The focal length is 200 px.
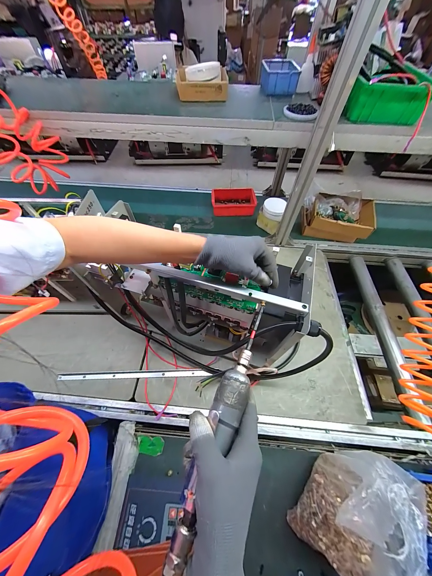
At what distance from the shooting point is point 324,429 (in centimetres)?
49.1

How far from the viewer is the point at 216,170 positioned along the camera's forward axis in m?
1.15

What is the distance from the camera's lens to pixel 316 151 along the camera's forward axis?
0.53 meters

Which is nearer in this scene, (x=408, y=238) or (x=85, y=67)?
(x=408, y=238)

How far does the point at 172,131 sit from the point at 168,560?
0.79 meters

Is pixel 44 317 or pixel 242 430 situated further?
pixel 44 317

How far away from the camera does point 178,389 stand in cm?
53.2

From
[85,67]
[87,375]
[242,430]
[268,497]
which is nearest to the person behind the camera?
[242,430]

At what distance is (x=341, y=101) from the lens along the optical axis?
440mm

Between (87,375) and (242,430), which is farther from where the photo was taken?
(87,375)

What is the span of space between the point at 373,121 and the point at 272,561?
39.03 inches

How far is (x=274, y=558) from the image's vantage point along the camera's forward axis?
36.7cm

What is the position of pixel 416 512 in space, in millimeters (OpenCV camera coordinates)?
(262, 294, 258)

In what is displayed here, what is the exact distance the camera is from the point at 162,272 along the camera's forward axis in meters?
0.37

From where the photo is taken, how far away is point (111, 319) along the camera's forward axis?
636mm

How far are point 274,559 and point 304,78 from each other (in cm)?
119.0

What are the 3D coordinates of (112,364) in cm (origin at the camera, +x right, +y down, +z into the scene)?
(-30.0, 22.0, 57.1)

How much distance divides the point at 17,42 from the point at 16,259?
62.13 inches

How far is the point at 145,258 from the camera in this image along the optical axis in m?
0.31

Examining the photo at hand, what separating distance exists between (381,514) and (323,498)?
0.14 metres

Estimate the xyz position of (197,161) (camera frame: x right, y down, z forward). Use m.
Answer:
(-0.108, -0.738, 1.146)

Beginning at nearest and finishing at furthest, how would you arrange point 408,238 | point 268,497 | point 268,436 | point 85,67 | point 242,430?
point 242,430 → point 268,497 → point 268,436 → point 408,238 → point 85,67

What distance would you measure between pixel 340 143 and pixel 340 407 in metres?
0.72
